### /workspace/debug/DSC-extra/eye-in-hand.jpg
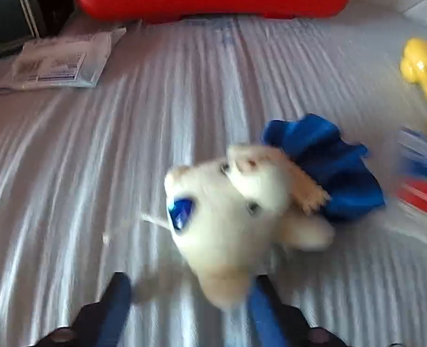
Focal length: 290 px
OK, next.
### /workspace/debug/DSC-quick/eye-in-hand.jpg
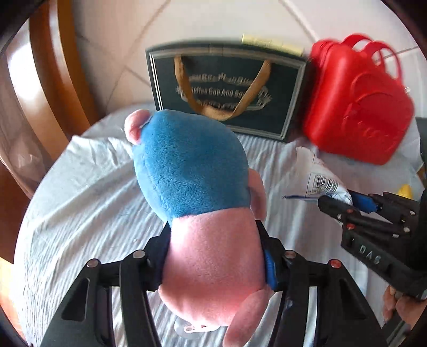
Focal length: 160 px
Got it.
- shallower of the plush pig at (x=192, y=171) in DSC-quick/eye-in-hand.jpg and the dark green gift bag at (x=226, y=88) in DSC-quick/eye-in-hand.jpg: plush pig
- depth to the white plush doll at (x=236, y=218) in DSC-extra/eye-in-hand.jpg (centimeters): 9.8
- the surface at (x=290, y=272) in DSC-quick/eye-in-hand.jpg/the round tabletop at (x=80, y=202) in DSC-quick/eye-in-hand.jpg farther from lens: round tabletop at (x=80, y=202) in DSC-quick/eye-in-hand.jpg
